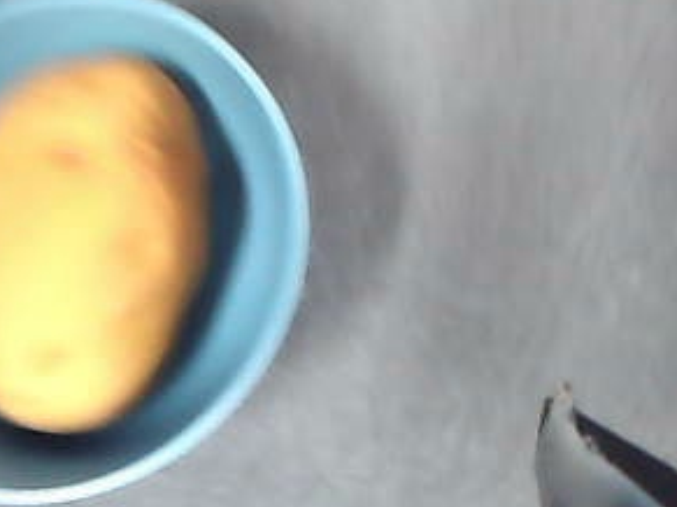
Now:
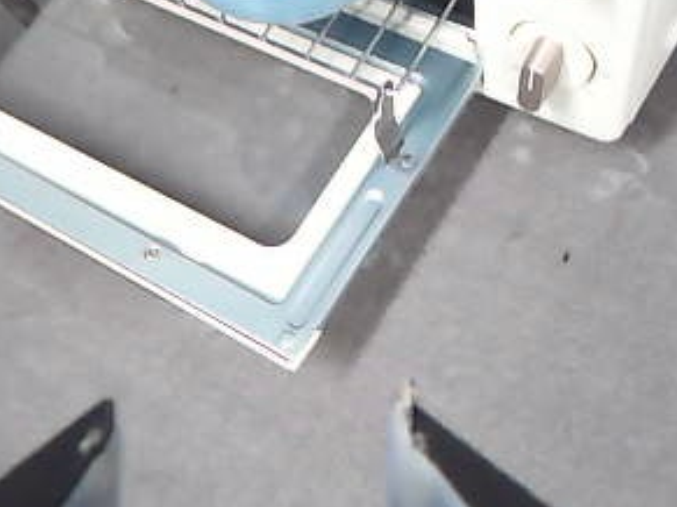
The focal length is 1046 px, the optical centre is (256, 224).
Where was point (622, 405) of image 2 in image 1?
hidden
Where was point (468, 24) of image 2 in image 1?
out of view
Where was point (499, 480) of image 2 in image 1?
on the gripper
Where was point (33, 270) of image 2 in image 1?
out of view
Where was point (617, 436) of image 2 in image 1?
hidden
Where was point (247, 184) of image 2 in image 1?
out of view
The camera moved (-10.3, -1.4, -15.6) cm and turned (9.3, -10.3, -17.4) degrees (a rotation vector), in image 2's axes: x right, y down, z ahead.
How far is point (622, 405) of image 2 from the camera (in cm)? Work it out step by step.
Match in image 1: hidden, so can't triangulate
Depth ≈ 43.5 cm
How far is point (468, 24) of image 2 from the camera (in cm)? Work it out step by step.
Match in image 1: out of view, so can't triangulate
Depth ≈ 47.5 cm
